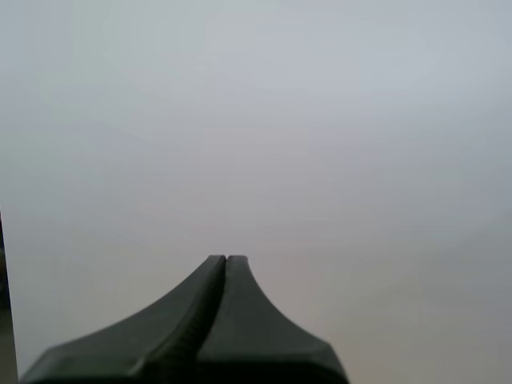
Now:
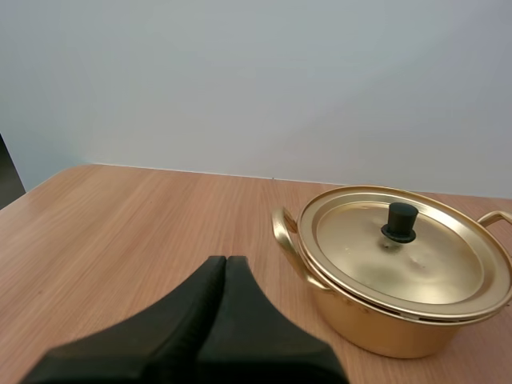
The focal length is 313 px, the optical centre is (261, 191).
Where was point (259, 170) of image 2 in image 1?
out of view
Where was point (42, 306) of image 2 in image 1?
out of view
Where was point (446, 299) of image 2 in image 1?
out of view
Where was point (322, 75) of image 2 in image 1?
[308, 315]
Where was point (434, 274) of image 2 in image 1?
out of view
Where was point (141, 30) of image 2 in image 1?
[161, 283]
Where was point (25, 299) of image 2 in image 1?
out of view
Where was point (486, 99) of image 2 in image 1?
[449, 331]
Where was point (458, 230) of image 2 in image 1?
out of view
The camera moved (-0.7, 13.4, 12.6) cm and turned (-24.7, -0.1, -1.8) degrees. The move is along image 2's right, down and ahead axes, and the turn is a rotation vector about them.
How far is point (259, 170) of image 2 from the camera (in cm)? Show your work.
Match in image 1: out of view, so can't triangulate
Estimated depth ≈ 50.8 cm
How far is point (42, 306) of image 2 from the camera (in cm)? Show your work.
Match in image 1: out of view, so can't triangulate
Estimated depth ≈ 26.7 cm
